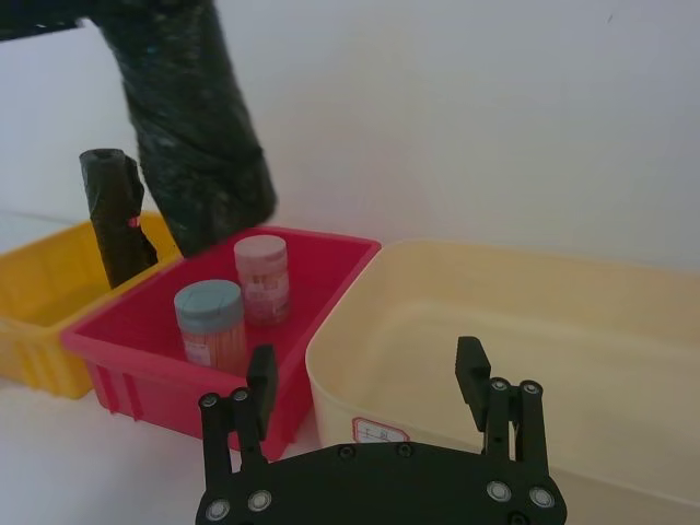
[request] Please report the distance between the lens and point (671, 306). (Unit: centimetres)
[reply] 39.1 centimetres
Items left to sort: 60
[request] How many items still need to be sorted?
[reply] 60 items
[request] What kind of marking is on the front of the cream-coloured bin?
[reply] A white label with a red border
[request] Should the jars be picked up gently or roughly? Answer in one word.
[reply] Gently
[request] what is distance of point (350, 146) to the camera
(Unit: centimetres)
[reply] 48.9 centimetres
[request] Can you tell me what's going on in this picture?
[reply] A black gripper faces a row of yellow, red and cream plastic bins against a pale wall, with two lidded jars in the red bin, a dark roll in the yellow one, and another dark, plastic-wrapped object hanging above.
